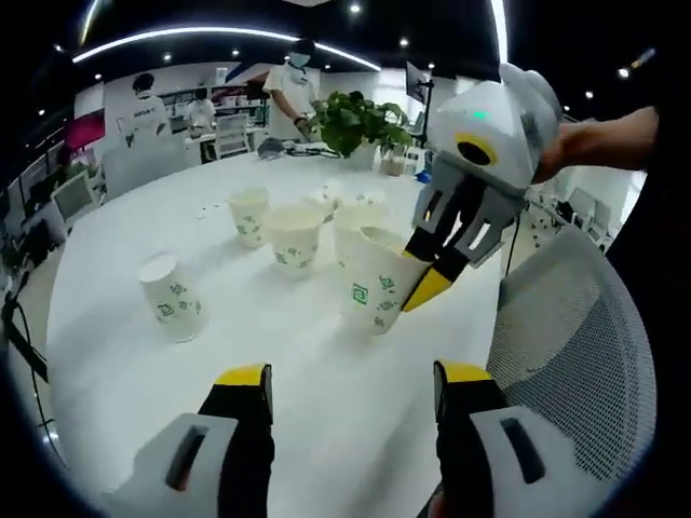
Tell me the distance between the spot at (414, 114) and the spot at (436, 169). (in centimetres) Digits only.
596.3
Find the depth of the spot at (414, 114). (in centimetres) Digits only.
472.7
Under 9 cm from the camera, the spot at (409, 305)? Reply YES or NO.
NO
Next, the distance between the spot at (396, 66) and the spot at (368, 137). (in centimetres) Digits only.
570.7
